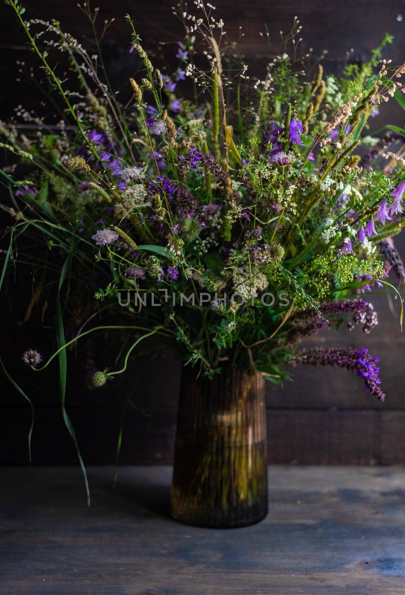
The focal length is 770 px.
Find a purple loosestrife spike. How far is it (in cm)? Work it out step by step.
Location: (346, 362)
Edge pixels: (301, 351), (381, 381)
Size in the image = √((381 - 301)² + (381 - 351)²) = 85 px
Actual size ≈ 10.8 cm
Distance from the camera = focal length · actual size / size in the image = 770 · 10.8 / 85 = 97.8 cm
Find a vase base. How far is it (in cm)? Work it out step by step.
Location: (220, 521)
Edge pixels: (175, 520), (266, 515)
Size in the image = √((266 - 175)² + (520 - 515)²) = 91 px
Actual size ≈ 12.0 cm
Distance from the camera = focal length · actual size / size in the image = 770 · 12.0 / 91 = 101.5 cm
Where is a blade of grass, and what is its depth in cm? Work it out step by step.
Location: (65, 370)
Edge pixels: (72, 245), (88, 504)
Size in the image = √((88 - 72)² + (504 - 245)²) = 259 px
Actual size ≈ 30.5 cm
Distance from the camera = focal length · actual size / size in the image = 770 · 30.5 / 259 = 90.7 cm
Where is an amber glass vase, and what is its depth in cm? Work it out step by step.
Location: (220, 450)
Edge pixels: (217, 526), (224, 369)
Size in the image = √((224 - 217)² + (526 - 369)²) = 157 px
Actual size ≈ 20.6 cm
Distance from the camera = focal length · actual size / size in the image = 770 · 20.6 / 157 = 101.0 cm
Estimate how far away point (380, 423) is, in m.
1.300
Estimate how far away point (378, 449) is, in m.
1.298
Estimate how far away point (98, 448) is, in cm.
126.6
